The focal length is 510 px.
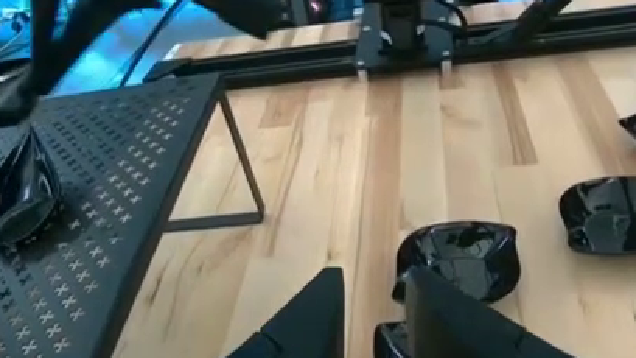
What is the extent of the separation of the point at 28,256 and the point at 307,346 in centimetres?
25.2

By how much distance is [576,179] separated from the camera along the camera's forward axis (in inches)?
17.65

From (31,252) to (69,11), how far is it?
12.6 cm

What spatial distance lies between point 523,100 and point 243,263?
1.172ft

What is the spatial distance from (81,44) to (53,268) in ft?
0.37

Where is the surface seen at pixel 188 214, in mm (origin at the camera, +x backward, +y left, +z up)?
(-521, 132, -36)

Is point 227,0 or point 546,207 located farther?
point 546,207

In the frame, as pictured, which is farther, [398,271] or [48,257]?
[398,271]

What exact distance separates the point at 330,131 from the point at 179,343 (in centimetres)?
29.7

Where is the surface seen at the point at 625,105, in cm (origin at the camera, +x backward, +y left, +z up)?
(-52.0, -32.2, 7.7)

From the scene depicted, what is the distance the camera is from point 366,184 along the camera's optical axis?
50.1 centimetres

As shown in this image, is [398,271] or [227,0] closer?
[227,0]

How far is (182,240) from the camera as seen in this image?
49.0cm

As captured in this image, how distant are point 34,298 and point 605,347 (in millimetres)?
340

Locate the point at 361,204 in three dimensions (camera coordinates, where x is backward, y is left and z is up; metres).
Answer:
(-0.479, -0.042, -0.025)

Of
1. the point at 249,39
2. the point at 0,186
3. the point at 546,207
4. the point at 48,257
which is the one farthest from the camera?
the point at 249,39

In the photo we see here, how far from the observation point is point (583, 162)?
0.47 m

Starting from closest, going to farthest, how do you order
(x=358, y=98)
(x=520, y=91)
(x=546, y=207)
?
1. (x=546, y=207)
2. (x=520, y=91)
3. (x=358, y=98)

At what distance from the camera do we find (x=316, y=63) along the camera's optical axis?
0.70 m

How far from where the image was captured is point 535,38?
0.63 meters

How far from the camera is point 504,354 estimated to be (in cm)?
6.6

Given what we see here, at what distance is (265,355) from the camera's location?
6.6 cm

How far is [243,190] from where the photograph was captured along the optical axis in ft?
1.75
